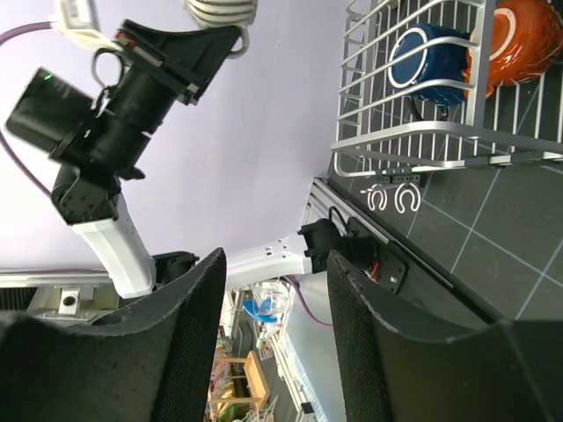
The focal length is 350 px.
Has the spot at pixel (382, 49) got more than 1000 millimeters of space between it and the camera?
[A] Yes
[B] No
B
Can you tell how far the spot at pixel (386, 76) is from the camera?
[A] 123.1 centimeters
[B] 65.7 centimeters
B
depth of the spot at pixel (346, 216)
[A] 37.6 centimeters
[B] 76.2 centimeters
B
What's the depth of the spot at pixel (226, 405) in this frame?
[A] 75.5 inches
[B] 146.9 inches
B
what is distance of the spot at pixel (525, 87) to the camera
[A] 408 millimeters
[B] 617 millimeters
A
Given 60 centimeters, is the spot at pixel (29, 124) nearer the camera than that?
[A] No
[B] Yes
B
